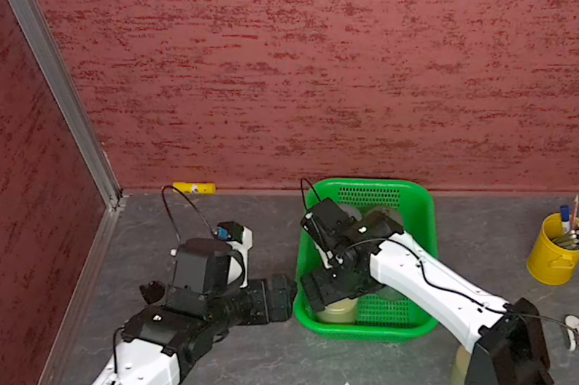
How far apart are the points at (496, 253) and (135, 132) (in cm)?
81.8
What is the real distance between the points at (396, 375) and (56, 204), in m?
0.739
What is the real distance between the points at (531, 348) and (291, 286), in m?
0.349
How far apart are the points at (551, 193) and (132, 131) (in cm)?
96.7
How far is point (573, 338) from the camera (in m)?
0.969
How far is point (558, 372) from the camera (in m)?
0.958
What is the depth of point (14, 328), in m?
0.903
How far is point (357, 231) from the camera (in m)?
0.709
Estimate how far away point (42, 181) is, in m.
0.992
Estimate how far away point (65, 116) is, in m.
1.067
